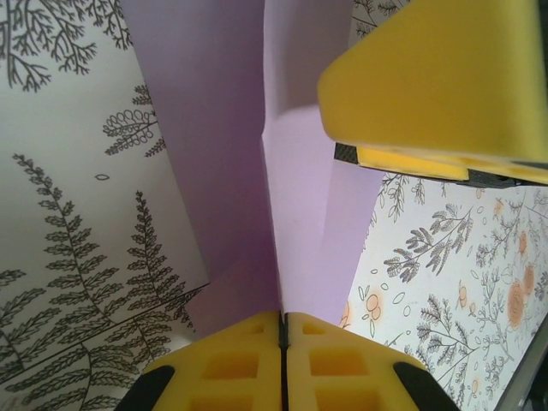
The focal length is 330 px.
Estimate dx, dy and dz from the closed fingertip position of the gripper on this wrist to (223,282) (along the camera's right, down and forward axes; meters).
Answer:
(-0.020, -0.009, 0.016)

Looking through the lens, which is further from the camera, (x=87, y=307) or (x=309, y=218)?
(x=309, y=218)

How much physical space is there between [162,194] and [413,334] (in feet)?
0.516

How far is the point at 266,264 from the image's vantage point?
0.119 m

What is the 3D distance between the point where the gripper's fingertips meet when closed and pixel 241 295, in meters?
0.025

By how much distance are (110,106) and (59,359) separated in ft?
0.216

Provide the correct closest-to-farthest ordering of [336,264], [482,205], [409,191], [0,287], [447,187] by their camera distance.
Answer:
[0,287], [336,264], [409,191], [447,187], [482,205]

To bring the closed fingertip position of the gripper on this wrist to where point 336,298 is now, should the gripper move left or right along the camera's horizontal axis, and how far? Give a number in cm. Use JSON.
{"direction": "right", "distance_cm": 2.4}

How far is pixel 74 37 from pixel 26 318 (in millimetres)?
70

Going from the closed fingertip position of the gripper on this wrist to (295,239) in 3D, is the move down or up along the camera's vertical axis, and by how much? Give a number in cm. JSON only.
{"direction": "up", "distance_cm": 2.2}

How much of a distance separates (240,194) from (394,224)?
9.5cm

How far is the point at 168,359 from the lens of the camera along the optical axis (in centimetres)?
6.6

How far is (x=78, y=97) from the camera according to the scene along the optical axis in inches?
3.35

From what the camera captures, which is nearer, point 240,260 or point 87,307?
point 87,307

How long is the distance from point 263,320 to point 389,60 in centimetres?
6.4

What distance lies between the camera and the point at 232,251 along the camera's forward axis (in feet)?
0.368

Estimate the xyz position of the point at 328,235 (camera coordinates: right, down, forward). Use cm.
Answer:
(2.1, 1.2, 13.8)

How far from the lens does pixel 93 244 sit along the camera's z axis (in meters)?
0.087

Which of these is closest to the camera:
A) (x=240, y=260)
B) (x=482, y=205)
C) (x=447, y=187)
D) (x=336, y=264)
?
(x=240, y=260)

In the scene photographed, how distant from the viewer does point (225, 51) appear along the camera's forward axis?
0.111 metres

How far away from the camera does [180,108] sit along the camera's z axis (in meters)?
0.101

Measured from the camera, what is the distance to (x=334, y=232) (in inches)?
5.53

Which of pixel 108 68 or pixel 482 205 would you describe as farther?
pixel 482 205

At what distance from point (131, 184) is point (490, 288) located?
0.873ft

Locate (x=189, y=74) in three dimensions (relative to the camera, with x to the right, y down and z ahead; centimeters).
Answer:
(-2.7, -4.1, 10.3)

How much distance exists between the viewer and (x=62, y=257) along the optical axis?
82 millimetres

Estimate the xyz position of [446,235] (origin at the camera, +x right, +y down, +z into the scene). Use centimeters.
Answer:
(10.6, 1.9, 20.8)
